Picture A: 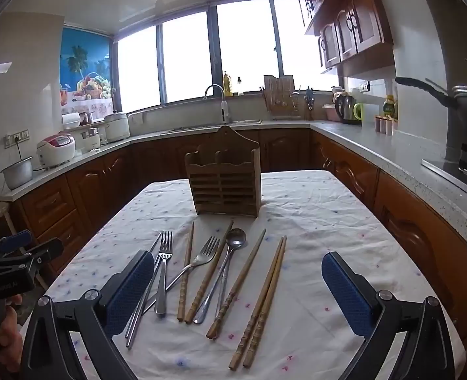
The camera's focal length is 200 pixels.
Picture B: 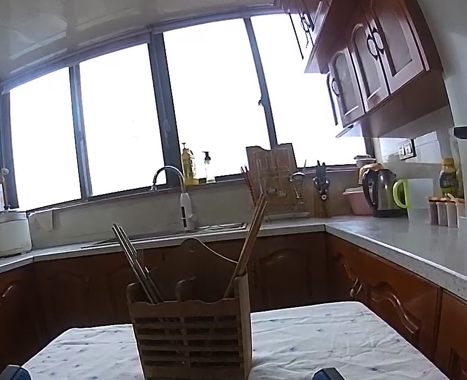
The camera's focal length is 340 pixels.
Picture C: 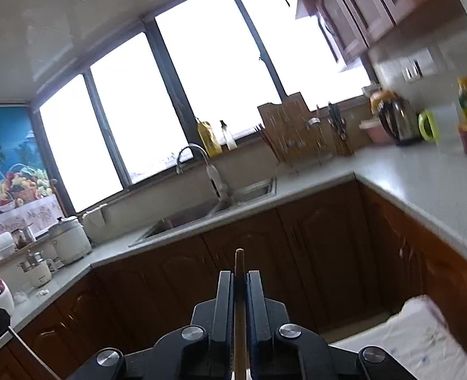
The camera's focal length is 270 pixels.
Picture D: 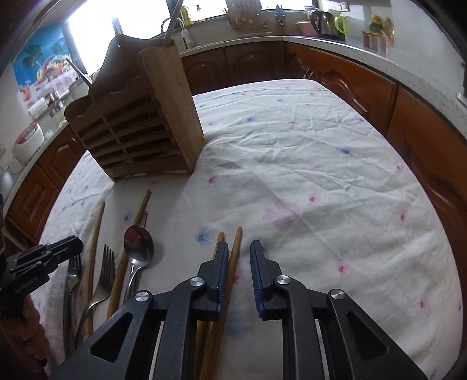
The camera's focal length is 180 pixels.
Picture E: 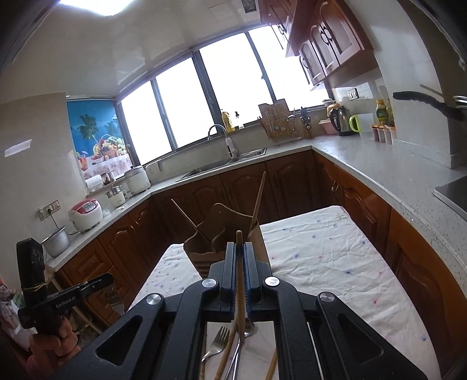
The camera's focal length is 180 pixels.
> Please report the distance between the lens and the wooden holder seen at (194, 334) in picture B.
The wooden holder seen at (194, 334) in picture B sits about 37.5 centimetres away.
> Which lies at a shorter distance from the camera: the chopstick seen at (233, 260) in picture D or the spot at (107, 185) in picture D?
Closer: the chopstick seen at (233, 260) in picture D
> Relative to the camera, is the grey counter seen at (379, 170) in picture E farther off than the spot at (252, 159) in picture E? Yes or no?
No.
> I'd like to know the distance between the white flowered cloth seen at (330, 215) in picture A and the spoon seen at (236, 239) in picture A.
It comes to 20.7 centimetres.
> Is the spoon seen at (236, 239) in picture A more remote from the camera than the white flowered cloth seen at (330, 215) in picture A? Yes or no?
No.
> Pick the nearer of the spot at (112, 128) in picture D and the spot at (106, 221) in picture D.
Should be the spot at (112, 128) in picture D.
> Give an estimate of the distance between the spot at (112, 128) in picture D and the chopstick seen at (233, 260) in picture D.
roughly 17.5 centimetres
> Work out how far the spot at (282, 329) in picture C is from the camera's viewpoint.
It's about 7.6 centimetres away.
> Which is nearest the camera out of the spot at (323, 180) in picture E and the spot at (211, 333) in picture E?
The spot at (211, 333) in picture E, by the look of it.
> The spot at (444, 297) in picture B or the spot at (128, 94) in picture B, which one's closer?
I'd say the spot at (444, 297) in picture B.
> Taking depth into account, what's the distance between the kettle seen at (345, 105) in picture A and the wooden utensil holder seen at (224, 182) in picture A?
approx 136.1 centimetres
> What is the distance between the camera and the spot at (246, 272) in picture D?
Its depth is about 11.6 centimetres.
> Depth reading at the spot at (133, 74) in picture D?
About 10.3 centimetres.
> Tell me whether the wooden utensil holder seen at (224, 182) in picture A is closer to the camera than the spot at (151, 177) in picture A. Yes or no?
Yes.
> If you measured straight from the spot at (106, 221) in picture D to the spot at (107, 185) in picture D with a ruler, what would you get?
Best guess: 7.5 centimetres.
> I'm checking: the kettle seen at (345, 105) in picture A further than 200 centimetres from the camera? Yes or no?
No.
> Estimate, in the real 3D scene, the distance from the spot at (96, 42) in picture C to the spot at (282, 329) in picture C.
About 237.0 centimetres.
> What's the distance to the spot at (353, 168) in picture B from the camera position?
That's 201.9 centimetres.
